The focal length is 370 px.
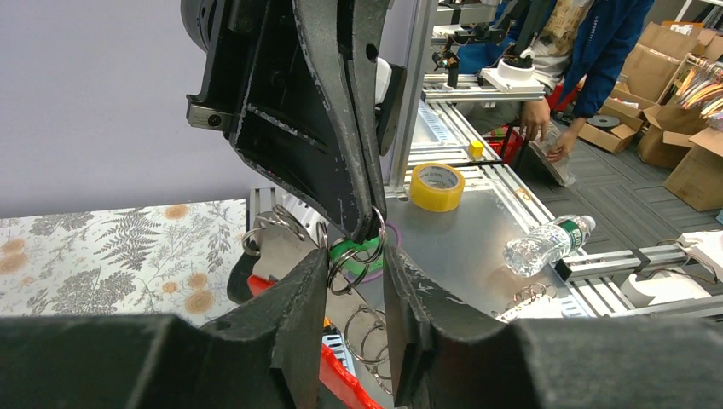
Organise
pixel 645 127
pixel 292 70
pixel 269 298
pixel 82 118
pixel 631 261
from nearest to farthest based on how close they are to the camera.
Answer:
pixel 269 298 < pixel 292 70 < pixel 82 118 < pixel 631 261 < pixel 645 127

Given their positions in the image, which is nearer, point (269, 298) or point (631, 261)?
point (269, 298)

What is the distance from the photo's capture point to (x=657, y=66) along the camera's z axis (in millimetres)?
2824

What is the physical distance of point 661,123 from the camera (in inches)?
100.59

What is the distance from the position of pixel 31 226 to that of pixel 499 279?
0.785 meters

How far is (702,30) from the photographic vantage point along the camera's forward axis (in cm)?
275.9

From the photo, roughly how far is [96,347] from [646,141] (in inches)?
130.98

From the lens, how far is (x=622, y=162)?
8.449 ft

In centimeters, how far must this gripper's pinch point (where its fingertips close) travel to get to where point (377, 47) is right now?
9.0

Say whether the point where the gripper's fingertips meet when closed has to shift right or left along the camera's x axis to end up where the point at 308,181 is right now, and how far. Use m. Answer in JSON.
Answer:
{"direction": "left", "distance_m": 0.021}

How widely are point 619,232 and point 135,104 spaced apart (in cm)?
227.8

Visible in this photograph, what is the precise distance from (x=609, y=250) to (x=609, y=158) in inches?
41.48

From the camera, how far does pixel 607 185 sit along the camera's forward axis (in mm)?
2330

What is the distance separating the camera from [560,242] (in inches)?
23.56

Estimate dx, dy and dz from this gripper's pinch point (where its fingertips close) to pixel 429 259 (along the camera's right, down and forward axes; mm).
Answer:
(115, 68, 475)

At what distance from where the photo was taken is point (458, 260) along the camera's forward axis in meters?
0.627

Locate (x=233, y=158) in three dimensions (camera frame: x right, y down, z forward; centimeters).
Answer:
(-24.0, -9.2, 67.5)

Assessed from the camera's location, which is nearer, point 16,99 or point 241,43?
point 241,43

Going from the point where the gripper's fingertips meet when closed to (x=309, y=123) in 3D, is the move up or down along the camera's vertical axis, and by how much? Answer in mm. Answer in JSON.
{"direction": "up", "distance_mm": 54}

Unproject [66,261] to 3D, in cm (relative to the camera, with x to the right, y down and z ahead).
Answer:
(-45.8, 8.2, 56.1)

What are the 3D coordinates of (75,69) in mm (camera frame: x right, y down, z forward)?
(-416, -201, 524)

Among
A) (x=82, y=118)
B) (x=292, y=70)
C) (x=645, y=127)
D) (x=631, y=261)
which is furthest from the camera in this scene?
(x=645, y=127)

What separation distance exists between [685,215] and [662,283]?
209.5 cm

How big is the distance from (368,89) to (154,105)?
558mm

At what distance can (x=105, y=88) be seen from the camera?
21.62 inches

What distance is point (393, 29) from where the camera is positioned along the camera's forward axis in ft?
1.895

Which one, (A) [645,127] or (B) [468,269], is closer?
(B) [468,269]
